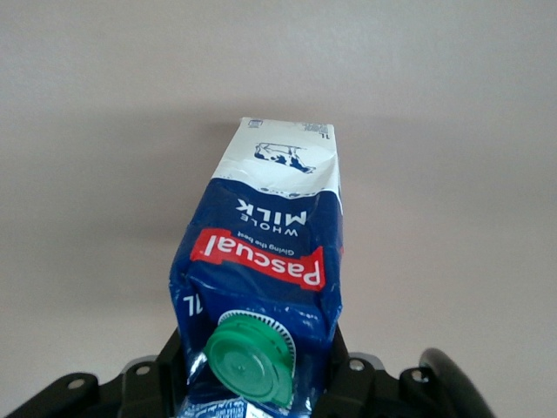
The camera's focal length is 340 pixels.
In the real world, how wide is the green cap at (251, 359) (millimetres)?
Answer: 31 millimetres
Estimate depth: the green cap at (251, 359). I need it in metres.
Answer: 0.105 metres
